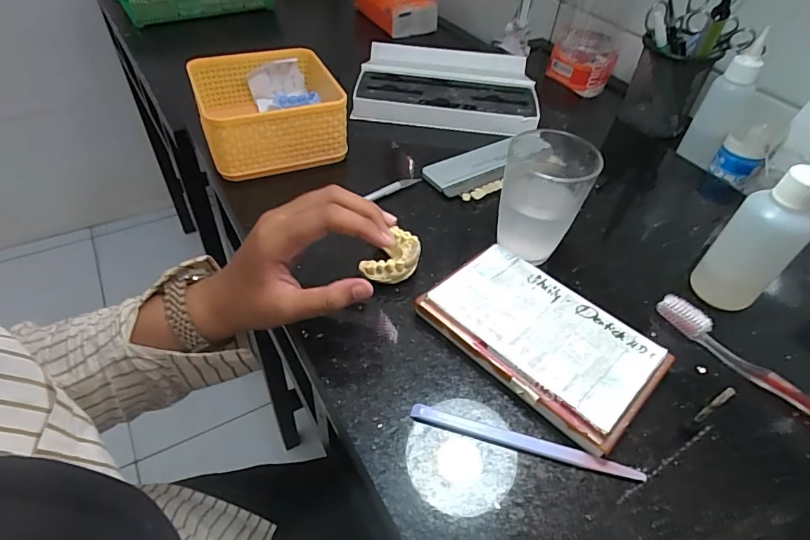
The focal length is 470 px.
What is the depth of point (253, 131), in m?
0.442
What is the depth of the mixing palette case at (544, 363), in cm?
32.4
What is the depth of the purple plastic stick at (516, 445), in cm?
28.1
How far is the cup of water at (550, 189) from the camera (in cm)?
36.8
